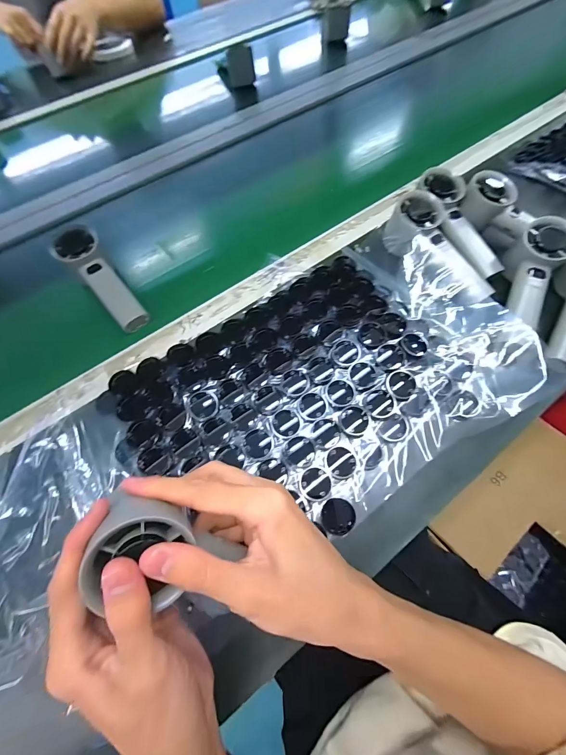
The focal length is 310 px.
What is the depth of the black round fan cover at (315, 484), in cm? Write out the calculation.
Edges: (315, 467), (315, 501)
Actual size ≈ 3.2 cm
Apparent size = 501 - 467 = 34 px
Depth = focal length × actual size / apparent size = 310 × 3.2 / 34 = 29.2 cm
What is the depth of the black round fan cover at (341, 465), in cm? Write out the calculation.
Edges: (341, 446), (341, 480)
Actual size ≈ 3.3 cm
Apparent size = 480 - 446 = 34 px
Depth = focal length × actual size / apparent size = 310 × 3.3 / 34 = 30.1 cm
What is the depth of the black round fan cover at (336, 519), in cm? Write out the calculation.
Edges: (338, 498), (338, 536)
Actual size ≈ 3.5 cm
Apparent size = 536 - 498 = 38 px
Depth = focal length × actual size / apparent size = 310 × 3.5 / 38 = 28.6 cm
